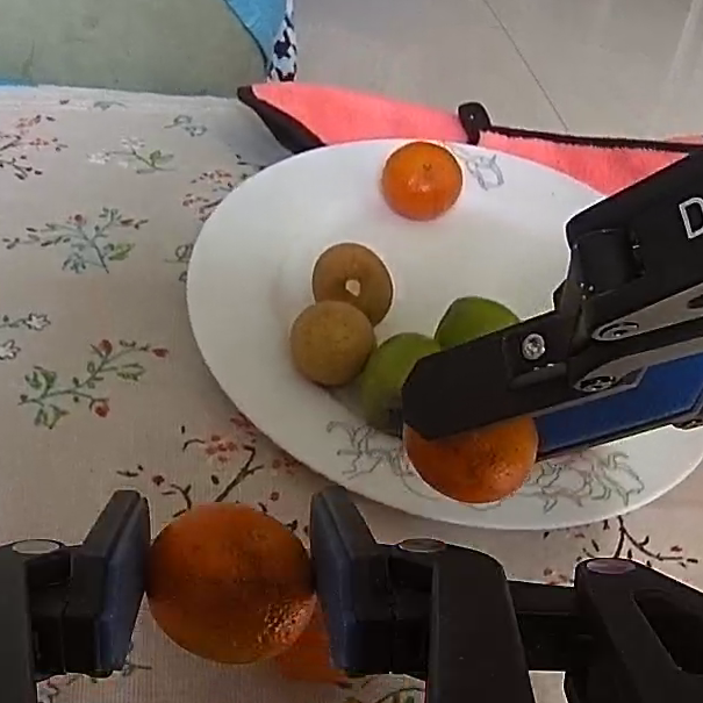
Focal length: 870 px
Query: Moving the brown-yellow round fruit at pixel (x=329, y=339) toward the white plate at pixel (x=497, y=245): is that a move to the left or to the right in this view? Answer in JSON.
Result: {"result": "right"}
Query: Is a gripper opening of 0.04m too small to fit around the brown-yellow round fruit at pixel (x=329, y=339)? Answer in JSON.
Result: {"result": false}
